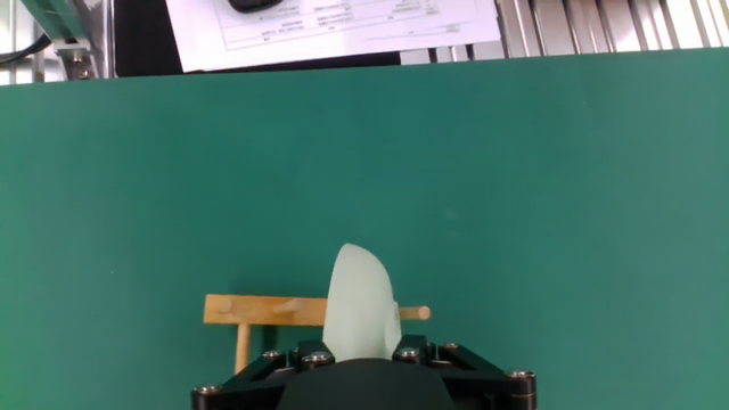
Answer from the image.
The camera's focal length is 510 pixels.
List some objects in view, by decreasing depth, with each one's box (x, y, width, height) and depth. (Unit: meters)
white paper sheet: [167, 0, 333, 72]; 0.473 m
wooden rack: [204, 294, 227, 80]; 0.371 m

